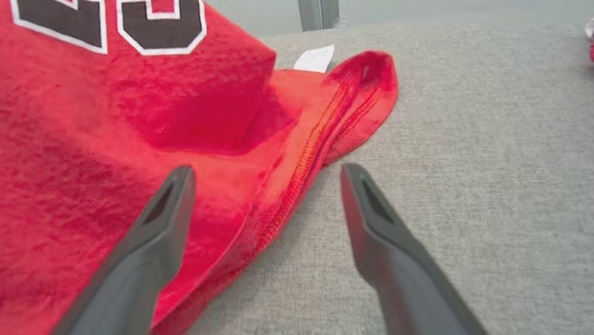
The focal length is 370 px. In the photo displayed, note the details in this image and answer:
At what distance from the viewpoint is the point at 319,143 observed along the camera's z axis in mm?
198

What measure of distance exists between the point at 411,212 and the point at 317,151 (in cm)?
5.5

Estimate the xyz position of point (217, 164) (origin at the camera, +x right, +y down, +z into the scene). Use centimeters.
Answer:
(-4.3, -0.1, 19.3)

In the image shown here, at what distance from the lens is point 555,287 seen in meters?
0.157

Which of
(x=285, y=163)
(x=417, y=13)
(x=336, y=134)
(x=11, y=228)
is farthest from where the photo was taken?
(x=417, y=13)

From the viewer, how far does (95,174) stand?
0.451ft

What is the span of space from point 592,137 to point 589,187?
0.129 ft

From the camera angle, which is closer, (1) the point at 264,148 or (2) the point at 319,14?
(1) the point at 264,148

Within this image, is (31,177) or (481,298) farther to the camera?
(481,298)

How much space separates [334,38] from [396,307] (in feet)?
1.037

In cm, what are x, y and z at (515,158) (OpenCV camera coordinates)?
(11.4, -0.5, 20.5)

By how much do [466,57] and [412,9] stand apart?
1.392ft

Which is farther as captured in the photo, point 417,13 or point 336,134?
point 417,13

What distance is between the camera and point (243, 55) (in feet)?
0.623

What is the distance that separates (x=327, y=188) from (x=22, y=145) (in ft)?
0.472

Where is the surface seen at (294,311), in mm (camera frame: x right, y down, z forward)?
(-2, 61, 160)

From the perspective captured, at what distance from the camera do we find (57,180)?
0.132 metres

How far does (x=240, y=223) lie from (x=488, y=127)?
0.156 metres

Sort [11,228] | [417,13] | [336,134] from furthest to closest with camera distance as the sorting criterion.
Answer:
[417,13] > [336,134] > [11,228]

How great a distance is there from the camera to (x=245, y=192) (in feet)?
0.598

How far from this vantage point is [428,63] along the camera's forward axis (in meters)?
0.288

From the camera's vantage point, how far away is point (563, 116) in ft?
0.739

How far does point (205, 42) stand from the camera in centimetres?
17.9
